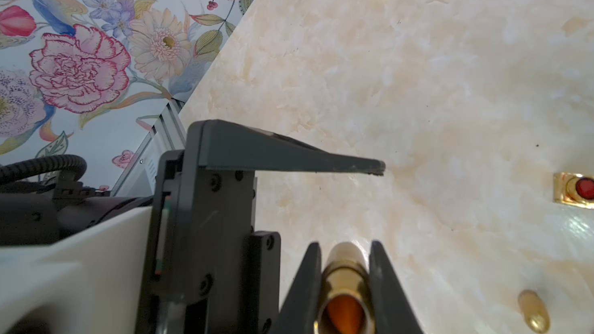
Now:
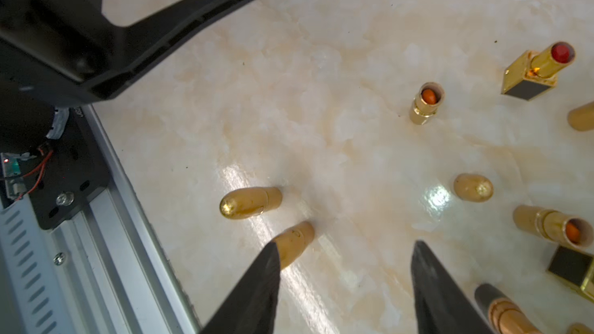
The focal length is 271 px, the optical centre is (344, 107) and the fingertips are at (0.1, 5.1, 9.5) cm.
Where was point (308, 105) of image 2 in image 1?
[373, 222]
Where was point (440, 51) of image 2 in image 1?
[482, 161]
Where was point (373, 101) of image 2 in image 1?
[426, 216]
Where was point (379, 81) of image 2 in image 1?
[429, 196]
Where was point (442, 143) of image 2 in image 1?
[498, 257]
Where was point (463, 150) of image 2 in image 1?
[522, 265]
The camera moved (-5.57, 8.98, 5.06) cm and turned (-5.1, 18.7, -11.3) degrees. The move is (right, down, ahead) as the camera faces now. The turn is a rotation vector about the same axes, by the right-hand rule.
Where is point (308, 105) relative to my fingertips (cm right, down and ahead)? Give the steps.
Same point in image 1: (373, 222)
Lens distortion: small, but non-square pixels can throw off triangulation
Estimated depth ≈ 25.5 cm
Right of the camera = (x − centre x) × depth ÷ focal length = (308 − 344) × 25.5 ÷ 271 = -3.4 cm
Down from the camera = (y − centre y) × depth ÷ focal length = (105 − 107) × 25.5 ÷ 271 = -0.2 cm
From the fingertips = (right, down, depth) − fingertips = (-3.4, -0.2, 25.5) − (0.1, 5.1, 9.5) = (-3.5, -5.3, 16.0) cm
Between the fingers? no
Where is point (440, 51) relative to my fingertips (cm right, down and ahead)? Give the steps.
Same point in image 1: (482, 161)
Lens distortion: small, but non-square pixels can throw off triangulation
Estimated depth ≈ 25.0 cm
Right of the camera ≈ 8.9 cm
Down from the camera ≈ -4.8 cm
From the fingertips = (right, down, depth) − fingertips = (8.9, -4.8, 25.0) − (0.1, 5.1, 9.5) = (8.8, -9.9, 15.5) cm
Between the fingers? no
